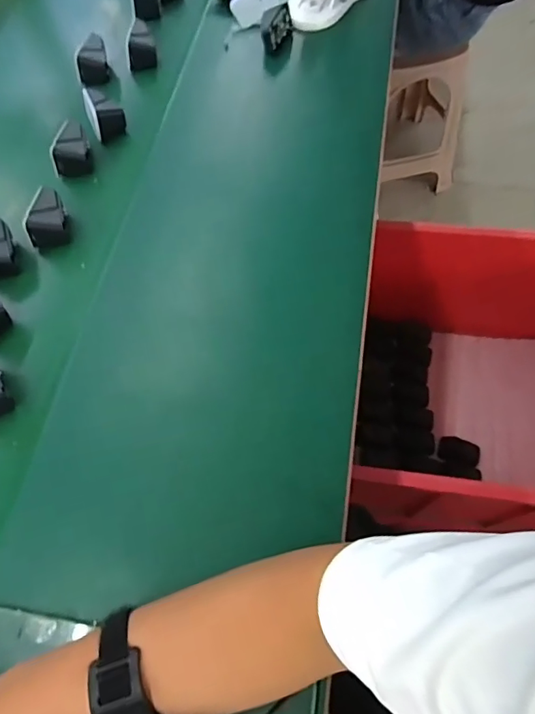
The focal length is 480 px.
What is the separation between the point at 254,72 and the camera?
0.700 metres

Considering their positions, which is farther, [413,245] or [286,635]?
[413,245]

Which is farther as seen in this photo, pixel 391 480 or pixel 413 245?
pixel 413 245

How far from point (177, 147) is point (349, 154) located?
0.781 feet

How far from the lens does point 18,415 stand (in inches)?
18.97

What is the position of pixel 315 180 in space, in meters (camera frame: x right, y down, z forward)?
(0.063, -0.230, 0.621)

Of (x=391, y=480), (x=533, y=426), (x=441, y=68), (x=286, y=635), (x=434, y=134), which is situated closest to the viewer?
(x=286, y=635)

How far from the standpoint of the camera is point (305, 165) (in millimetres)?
634

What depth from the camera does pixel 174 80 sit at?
704mm

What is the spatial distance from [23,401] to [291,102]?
0.531 metres

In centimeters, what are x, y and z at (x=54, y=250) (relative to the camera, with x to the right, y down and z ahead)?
(-25.7, -12.8, 57.5)

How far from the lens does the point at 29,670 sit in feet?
1.138

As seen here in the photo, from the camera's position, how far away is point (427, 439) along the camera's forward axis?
34.54 inches

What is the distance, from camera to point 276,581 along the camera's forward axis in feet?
1.077

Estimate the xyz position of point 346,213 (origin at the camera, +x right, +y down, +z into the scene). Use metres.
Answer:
(0.096, -0.176, 0.581)

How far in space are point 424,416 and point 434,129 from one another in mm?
1160

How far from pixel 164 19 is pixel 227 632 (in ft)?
2.951

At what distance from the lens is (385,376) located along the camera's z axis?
0.904 metres

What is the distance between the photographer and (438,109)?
1537 millimetres

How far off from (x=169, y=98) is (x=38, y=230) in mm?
298

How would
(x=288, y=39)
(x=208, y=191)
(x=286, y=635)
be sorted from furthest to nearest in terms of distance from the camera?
(x=288, y=39) → (x=208, y=191) → (x=286, y=635)

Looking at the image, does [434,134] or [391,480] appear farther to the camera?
[434,134]

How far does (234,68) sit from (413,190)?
0.961m
